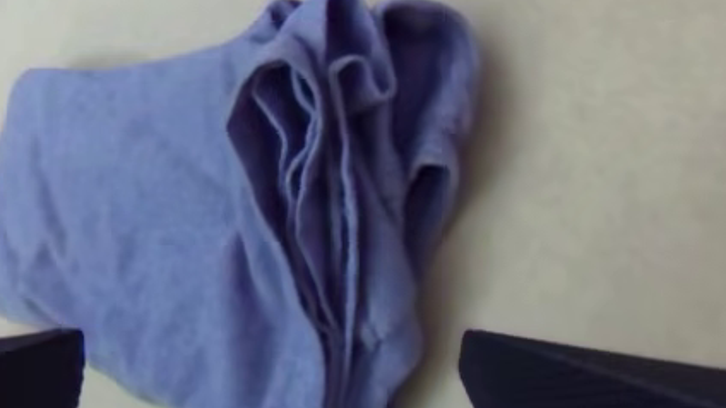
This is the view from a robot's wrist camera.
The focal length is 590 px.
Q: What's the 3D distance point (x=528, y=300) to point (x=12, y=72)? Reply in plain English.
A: Roughly 44.7 centimetres.
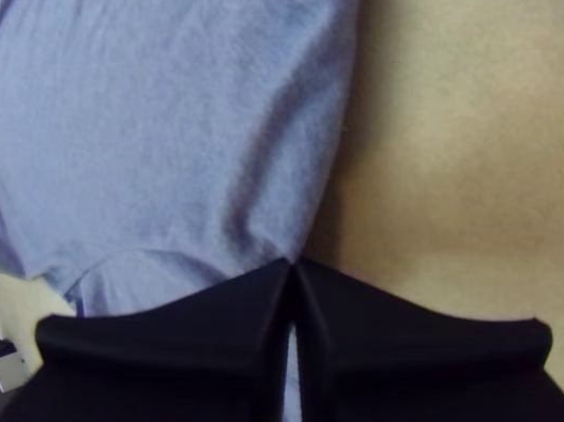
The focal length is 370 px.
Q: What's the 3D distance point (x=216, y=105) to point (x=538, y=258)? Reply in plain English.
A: Roughly 13.0 centimetres.
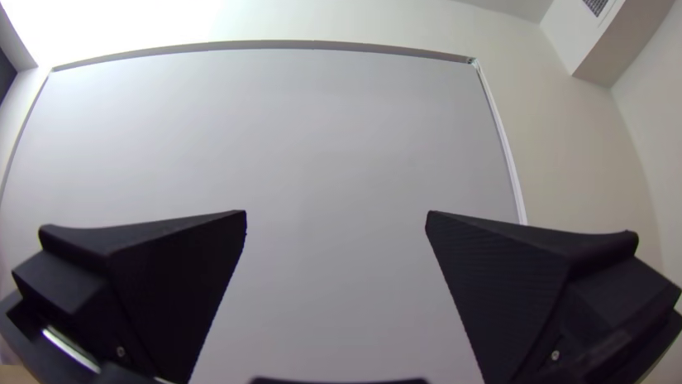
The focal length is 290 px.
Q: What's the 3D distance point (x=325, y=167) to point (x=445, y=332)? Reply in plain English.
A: Roughly 48.9 centimetres.
